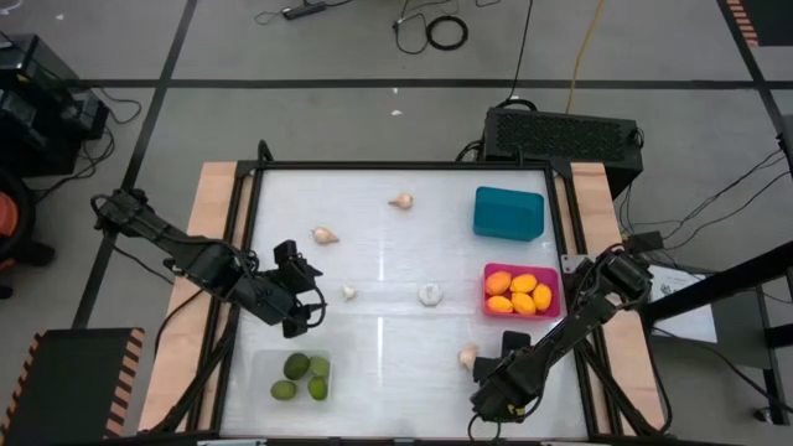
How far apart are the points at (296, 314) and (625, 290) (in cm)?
56.3
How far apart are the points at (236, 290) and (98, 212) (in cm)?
31.5
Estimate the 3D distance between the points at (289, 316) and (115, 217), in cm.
32.6
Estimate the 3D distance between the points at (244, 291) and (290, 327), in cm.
14.2
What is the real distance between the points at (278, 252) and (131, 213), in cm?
24.8
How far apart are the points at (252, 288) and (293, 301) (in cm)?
15.7
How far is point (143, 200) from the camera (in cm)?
70.7
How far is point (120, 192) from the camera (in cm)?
71.4
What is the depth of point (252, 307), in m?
0.59
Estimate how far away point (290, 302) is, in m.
0.73
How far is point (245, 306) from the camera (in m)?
0.61
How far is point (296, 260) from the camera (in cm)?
69.3
